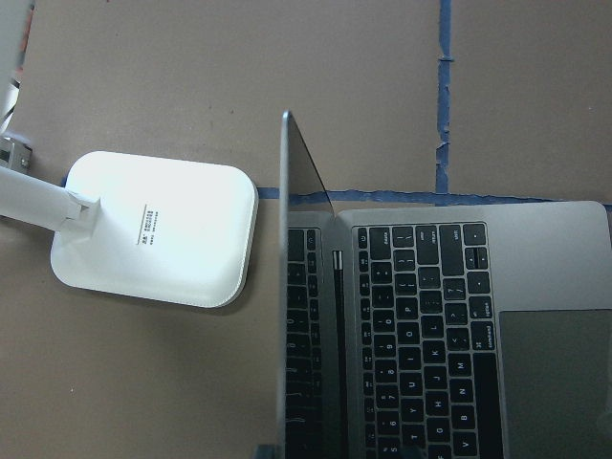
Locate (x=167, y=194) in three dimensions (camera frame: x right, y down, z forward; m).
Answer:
(-0.117, -0.032, 0.377)

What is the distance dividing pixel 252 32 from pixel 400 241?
23.6 cm

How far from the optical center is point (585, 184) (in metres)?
0.35

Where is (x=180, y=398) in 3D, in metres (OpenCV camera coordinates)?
(-0.103, 0.136, 0.363)

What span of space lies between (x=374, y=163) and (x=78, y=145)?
27.2 centimetres

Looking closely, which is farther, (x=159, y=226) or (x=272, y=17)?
(x=272, y=17)

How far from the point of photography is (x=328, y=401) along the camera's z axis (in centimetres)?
34.2

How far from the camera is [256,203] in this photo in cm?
37.5

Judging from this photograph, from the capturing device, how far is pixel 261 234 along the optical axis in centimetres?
37.9

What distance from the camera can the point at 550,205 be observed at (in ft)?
1.16

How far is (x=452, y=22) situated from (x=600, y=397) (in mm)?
326

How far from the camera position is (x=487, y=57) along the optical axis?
1.253 feet

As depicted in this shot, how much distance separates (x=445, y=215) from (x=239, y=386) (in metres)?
0.22

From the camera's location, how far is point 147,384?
368mm

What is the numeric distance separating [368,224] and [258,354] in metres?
0.14

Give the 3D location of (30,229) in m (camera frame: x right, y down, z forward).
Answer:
(-0.251, -0.003, 0.404)

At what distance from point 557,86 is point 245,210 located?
0.922ft

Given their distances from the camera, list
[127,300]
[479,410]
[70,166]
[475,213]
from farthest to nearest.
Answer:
[70,166], [127,300], [475,213], [479,410]

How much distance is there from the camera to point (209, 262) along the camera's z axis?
366 mm

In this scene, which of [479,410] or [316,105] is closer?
[479,410]

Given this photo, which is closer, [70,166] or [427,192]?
[427,192]

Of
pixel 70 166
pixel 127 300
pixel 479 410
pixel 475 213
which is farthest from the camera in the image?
pixel 70 166

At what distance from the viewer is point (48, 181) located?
0.41 metres
